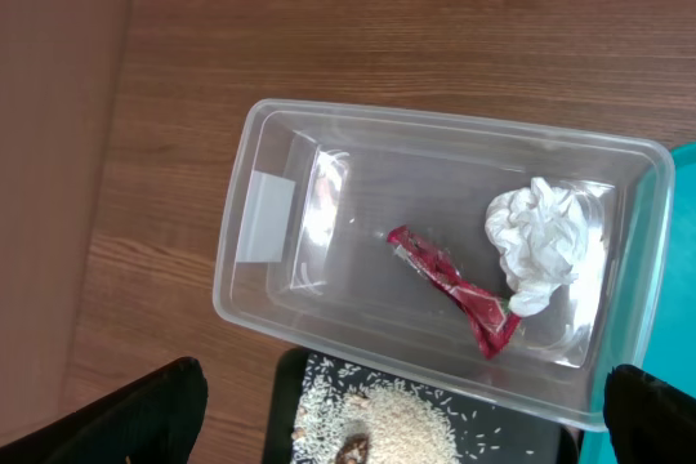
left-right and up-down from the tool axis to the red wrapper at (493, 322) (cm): 7.2 to the right / 15.2 down
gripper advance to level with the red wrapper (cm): 21.4
